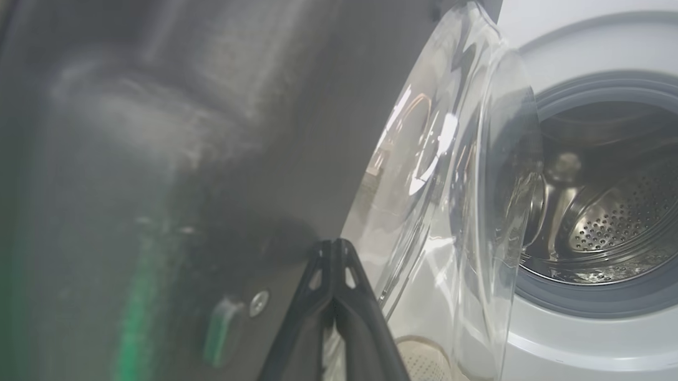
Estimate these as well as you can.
From where the camera stands, is point column 597, row 346 or point column 573, row 2 closer?
point column 573, row 2
Depth estimate for point column 642, row 275, please. Round it.
roughly 38cm
Point column 656, row 320 and point column 518, row 334: distance? Round it.
roughly 17cm
